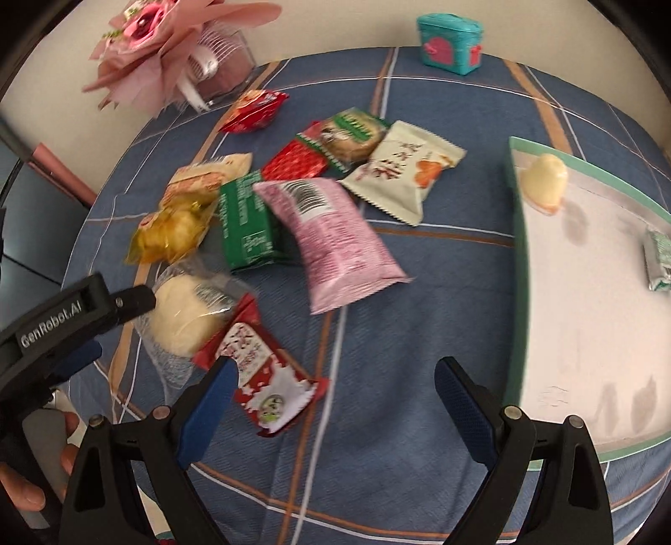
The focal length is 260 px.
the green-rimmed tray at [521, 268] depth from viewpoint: 132 mm
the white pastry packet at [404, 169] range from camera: 170 mm
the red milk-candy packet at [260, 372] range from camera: 142 mm
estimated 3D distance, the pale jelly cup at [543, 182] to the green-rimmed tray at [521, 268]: 79 mm
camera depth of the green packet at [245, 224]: 175 mm
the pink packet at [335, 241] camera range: 137 mm
